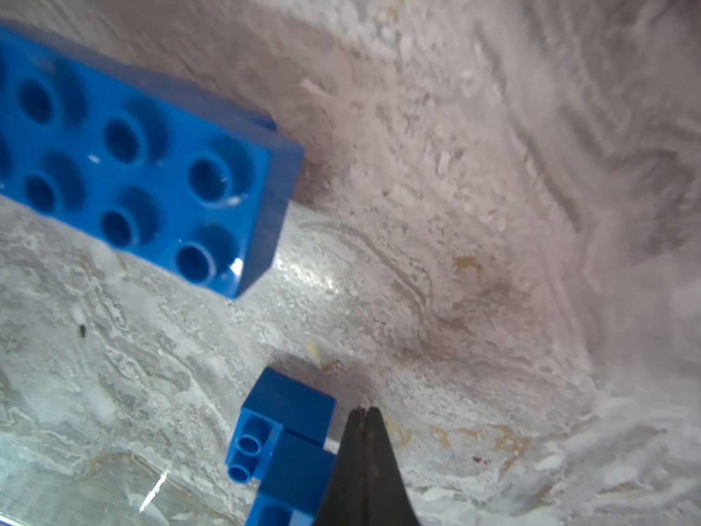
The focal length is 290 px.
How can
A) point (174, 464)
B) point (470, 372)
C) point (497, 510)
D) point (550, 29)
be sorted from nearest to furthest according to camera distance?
point (550, 29) → point (470, 372) → point (497, 510) → point (174, 464)

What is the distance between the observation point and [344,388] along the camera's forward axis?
0.119 meters

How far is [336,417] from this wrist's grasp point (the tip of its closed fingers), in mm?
33

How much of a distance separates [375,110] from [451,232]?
0.040m

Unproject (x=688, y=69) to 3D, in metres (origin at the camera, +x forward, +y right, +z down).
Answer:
(0.067, 0.081, -0.043)

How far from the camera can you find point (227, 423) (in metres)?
0.138

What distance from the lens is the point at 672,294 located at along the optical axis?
85 millimetres

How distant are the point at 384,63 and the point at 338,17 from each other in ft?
0.052

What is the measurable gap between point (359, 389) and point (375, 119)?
9.2cm

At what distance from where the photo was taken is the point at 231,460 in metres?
0.110

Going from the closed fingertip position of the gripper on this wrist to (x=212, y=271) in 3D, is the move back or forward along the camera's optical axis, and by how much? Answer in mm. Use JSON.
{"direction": "back", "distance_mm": 38}

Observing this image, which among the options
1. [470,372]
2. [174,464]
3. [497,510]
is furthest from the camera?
[174,464]

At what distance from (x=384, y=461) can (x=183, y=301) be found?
9.1 cm

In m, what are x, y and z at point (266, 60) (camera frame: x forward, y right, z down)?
(0.083, -0.023, -0.053)

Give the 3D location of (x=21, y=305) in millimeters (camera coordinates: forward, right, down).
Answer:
(133, -143, 17)

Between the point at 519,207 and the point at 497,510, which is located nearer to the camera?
the point at 519,207

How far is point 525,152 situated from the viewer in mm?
79

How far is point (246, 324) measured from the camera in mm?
116

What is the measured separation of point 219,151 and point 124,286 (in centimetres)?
9.9

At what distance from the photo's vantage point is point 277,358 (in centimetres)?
11.9

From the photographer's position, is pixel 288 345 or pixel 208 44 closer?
pixel 208 44

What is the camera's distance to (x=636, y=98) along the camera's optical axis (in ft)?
0.231

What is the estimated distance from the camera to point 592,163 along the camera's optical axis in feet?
0.253

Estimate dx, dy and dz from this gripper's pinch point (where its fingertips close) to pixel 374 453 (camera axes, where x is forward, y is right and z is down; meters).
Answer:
(-0.020, 0.002, -0.003)

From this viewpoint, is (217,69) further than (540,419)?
No

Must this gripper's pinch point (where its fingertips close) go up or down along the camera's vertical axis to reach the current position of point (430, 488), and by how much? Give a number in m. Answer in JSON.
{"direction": "down", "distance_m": 0.044}

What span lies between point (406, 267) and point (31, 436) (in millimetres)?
223
